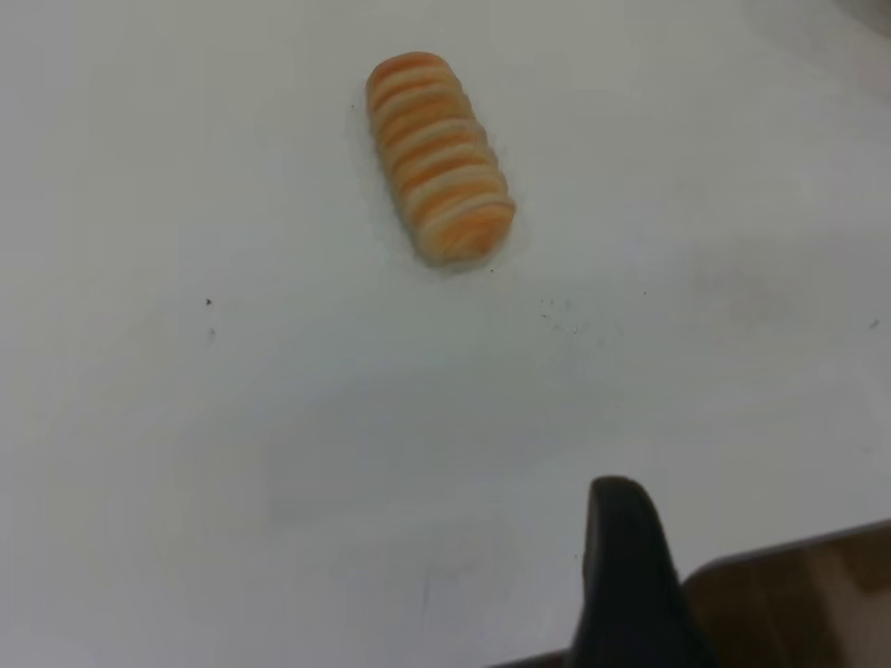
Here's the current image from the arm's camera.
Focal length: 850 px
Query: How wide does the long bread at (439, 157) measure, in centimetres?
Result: 5.8 cm
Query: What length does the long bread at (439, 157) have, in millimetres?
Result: 124 mm
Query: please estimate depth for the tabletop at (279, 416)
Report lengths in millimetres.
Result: 422 mm
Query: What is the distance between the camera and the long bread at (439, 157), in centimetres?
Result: 44.6 cm
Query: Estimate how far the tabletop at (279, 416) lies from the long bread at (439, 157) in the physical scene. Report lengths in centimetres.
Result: 15.7 cm
